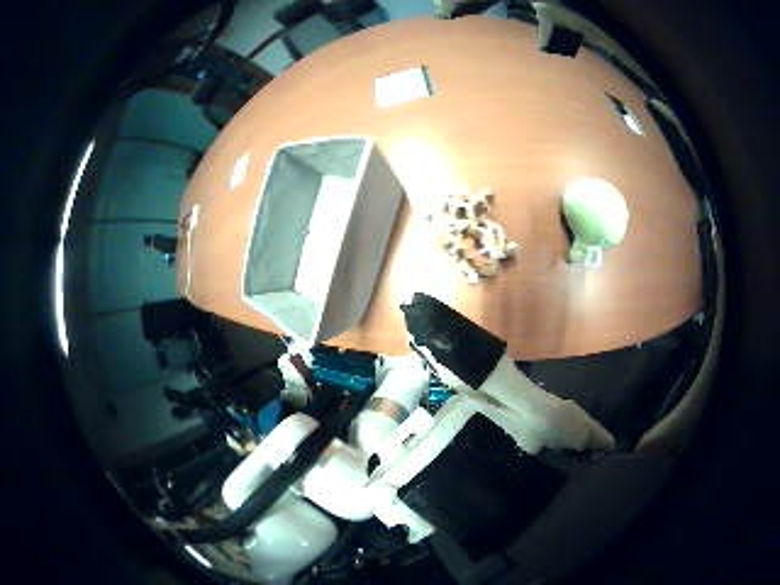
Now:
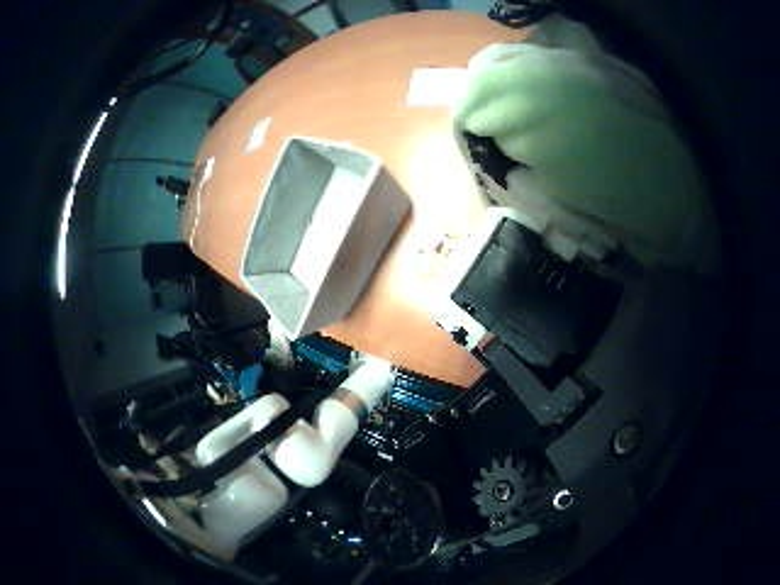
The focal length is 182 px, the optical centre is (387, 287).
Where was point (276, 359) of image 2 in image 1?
[294, 398]
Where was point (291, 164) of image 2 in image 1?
[280, 174]
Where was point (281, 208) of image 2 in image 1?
[276, 220]
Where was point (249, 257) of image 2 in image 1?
[249, 276]
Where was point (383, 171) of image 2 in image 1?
[376, 150]
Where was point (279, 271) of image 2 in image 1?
[281, 289]
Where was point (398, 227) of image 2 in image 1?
[397, 214]
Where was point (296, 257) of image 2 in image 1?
[297, 273]
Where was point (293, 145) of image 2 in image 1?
[281, 155]
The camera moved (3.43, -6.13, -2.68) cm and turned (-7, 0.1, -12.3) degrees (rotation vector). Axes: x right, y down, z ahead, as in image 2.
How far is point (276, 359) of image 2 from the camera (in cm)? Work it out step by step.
Same point in image 1: (294, 398)
Lens distortion: too large to triangulate
Depth ~ 124.8 cm
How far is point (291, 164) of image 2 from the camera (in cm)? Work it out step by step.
Same point in image 1: (280, 174)
Lens distortion: too large to triangulate
Depth ~ 30.5 cm
